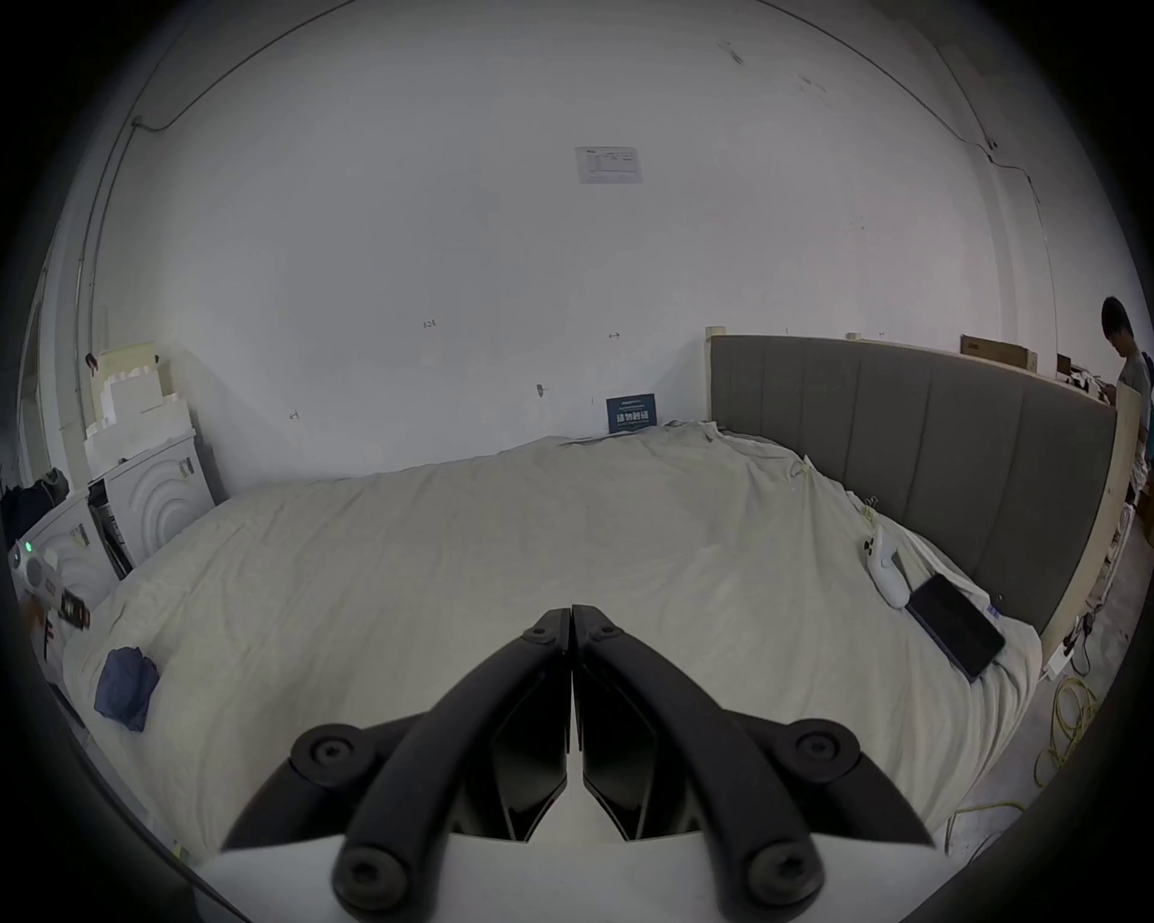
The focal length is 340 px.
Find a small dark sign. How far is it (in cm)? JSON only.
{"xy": [635, 411], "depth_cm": 119.4}
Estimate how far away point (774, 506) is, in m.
0.54
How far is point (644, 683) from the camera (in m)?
0.06
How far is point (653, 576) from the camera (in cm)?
45.0
